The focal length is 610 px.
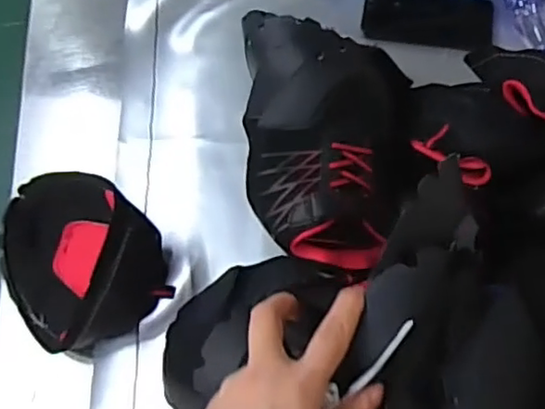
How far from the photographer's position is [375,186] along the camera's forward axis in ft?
1.802

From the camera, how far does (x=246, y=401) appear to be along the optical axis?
333 mm

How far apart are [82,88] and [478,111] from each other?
1.630ft

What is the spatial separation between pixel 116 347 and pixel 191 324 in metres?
0.078

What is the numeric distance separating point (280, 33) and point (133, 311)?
0.305 m

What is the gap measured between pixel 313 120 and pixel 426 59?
0.946ft

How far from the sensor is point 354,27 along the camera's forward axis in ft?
2.587

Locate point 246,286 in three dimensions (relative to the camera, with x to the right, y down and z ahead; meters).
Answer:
(-0.024, 0.078, 0.630)

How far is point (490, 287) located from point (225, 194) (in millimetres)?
361

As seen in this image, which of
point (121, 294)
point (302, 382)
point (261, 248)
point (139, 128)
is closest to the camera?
point (302, 382)

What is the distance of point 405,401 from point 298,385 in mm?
69

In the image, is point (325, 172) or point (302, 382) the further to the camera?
point (325, 172)

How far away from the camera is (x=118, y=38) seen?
0.821 m

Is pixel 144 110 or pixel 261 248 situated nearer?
pixel 261 248

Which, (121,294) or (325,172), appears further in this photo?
(121,294)

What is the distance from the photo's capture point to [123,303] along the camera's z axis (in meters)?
0.616

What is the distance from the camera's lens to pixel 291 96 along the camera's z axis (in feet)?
1.740

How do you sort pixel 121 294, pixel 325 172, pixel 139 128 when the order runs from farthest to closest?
pixel 139 128, pixel 121 294, pixel 325 172

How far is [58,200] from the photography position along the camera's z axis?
2.290 feet

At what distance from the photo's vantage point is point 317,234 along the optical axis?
1.737 ft

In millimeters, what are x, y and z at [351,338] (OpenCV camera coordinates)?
(46, 73, 355)

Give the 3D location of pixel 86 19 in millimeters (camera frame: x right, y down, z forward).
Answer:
(-251, -253, 825)

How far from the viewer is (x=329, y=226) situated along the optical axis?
20.86 inches
